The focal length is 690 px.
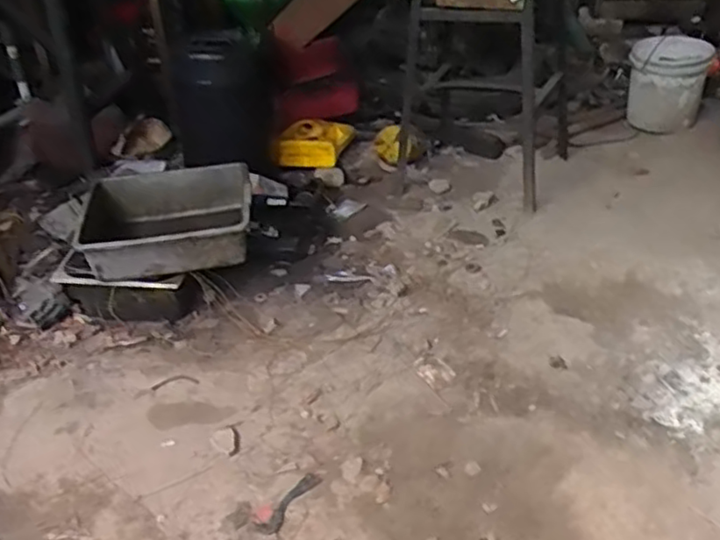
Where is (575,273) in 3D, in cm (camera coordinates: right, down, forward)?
(55.1, 0.8, 175.5)

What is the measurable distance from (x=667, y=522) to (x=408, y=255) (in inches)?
37.57

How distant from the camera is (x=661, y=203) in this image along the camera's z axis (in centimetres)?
200.1

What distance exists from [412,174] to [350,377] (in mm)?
937

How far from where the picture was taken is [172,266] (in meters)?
1.58

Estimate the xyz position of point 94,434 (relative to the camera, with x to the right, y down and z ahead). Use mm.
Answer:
(-536, 332, 1385)

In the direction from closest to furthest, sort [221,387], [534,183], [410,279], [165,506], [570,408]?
[165,506], [570,408], [221,387], [410,279], [534,183]

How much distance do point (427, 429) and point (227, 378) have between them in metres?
0.47

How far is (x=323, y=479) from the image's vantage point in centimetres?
125.5

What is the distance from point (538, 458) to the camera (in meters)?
1.26

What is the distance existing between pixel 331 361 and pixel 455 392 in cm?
29.4

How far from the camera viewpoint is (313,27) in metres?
2.68

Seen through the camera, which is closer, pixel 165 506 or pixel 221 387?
pixel 165 506

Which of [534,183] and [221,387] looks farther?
[534,183]

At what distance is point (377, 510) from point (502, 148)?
1.50 metres

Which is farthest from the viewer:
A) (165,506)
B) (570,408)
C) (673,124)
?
(673,124)

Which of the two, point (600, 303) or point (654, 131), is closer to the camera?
point (600, 303)

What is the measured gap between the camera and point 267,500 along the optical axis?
1221mm

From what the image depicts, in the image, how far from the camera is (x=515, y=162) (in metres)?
2.27

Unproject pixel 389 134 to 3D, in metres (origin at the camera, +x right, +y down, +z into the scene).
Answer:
(0.099, -0.452, 2.288)

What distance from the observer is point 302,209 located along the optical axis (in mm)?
2055

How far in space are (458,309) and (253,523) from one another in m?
0.73

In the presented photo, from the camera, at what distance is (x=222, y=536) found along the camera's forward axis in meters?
1.17
